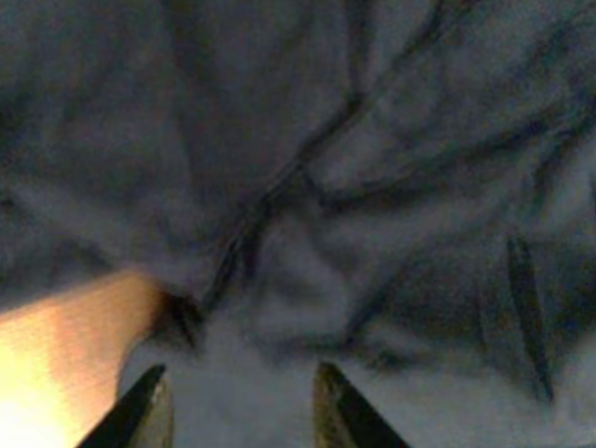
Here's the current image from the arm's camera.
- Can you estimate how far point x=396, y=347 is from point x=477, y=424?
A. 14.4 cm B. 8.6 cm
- B. 8.6 cm
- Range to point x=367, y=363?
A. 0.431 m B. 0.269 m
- B. 0.269 m
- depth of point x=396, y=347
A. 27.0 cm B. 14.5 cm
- A. 27.0 cm
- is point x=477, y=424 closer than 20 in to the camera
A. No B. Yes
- B. Yes
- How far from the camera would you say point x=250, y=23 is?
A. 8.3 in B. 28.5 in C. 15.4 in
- A. 8.3 in
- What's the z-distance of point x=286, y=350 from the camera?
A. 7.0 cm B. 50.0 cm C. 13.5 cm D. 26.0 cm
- D. 26.0 cm
